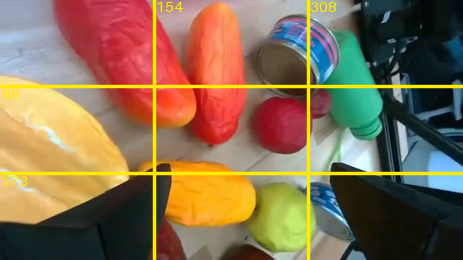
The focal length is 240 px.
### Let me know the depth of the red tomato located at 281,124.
243 millimetres

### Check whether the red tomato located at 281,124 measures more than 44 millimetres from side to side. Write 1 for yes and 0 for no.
1

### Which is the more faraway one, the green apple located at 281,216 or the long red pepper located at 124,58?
The green apple

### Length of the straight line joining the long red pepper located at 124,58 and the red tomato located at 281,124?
158 millimetres

